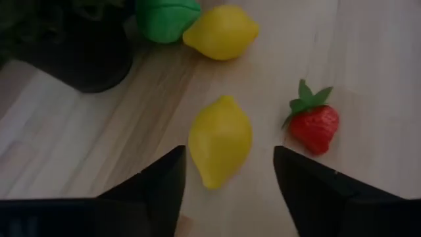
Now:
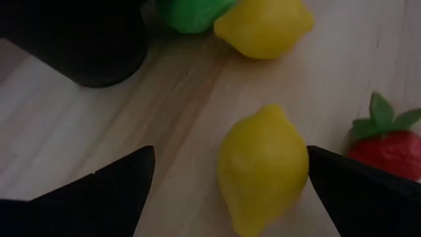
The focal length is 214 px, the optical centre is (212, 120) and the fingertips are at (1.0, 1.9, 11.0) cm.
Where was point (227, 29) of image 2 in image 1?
[194, 39]
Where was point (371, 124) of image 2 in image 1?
[300, 102]
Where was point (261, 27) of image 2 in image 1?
[219, 35]
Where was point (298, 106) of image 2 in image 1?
[252, 94]
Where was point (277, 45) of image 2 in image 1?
[233, 49]
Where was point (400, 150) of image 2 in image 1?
[316, 119]
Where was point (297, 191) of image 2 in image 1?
[244, 155]
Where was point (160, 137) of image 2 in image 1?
[147, 128]
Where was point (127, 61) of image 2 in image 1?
[118, 69]
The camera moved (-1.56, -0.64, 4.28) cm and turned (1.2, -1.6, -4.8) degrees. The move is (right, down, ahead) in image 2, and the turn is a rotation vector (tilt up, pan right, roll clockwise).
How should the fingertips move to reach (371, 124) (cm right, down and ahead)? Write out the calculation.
Same point in image 1: (300, 102)
Lens distortion: small
With the camera's turn undone = (300, 102) rotated by (-1.2, 1.6, 4.8) degrees = (308, 114)
Parallax in x = 308 − 371 = -63 px
Pixels from centre = 308 − 212 = 96 px
Depth = (focal length × move right − pixels from centre × move ahead) / parallax = (214 × (-1.56) − 96 × 4.28) / (-63) = (-333.84 − 410.88) / (-63) = -744.72 / (-63) = 11.8 cm
Right of the camera = (x − centre x) × depth / focal length = (371 − 212) × 11.8 / 214 = 8.8 cm
Down from the camera = (y − centre y) × depth / focal length = (124 − 120) × 11.8 / 214 = 0.2 cm
Offset = (right, down, depth) − fingertips = (8.8, 0.2, 11.8) − (1.0, 1.9, 11.0) = (7.8, -1.7, 0.8) cm
Would the fingertips close on that exact spot? no
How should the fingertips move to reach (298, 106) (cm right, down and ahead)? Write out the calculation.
Same point in image 1: (252, 94)
Lens distortion: small
With the camera's turn undone = (252, 94) rotated by (-1.2, 1.6, 4.8) degrees = (260, 102)
Parallax in x = 260 − 298 = -38 px
Pixels from centre = 260 − 212 = 48 px
Depth = (focal length × move right − pixels from centre × move ahead) / parallax = (214 × (-1.56) − 48 × 4.28) / (-38) = (-333.84 − 205.44) / (-38) = -539.28 / (-38) = 14.2 cm
Right of the camera = (x − centre x) × depth / focal length = (298 − 212) × 14.2 / 214 = 5.7 cm
Down from the camera = (y − centre y) × depth / focal length = (106 − 120) × 14.2 / 214 = -0.9 cm
Offset = (right, down, depth) − fingertips = (5.7, -0.9, 14.2) − (1.0, 1.9, 11.0) = (4.7, -2.8, 3.2) cm
Would the fingertips close on that exact spot? no
